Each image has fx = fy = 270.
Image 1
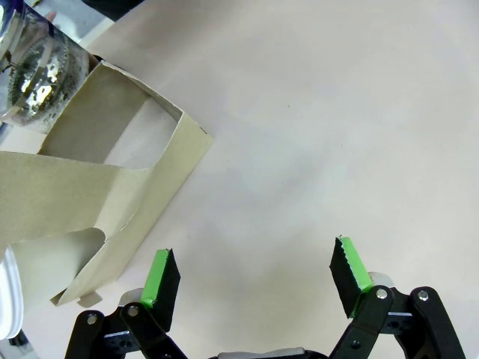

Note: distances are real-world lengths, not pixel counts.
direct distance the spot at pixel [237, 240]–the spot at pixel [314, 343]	0.13 m
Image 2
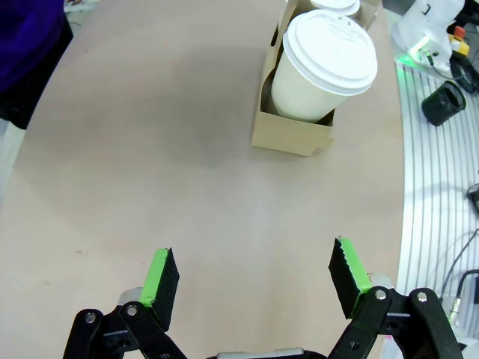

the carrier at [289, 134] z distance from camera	0.31 m
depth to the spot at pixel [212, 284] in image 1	0.24 m
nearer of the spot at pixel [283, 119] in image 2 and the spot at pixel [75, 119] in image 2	the spot at pixel [283, 119] in image 2
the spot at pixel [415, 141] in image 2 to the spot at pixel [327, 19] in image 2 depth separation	0.35 m
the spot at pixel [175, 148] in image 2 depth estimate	0.36 m
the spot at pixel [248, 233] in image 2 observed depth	0.34 m
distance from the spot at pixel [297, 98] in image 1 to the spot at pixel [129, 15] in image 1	0.23 m
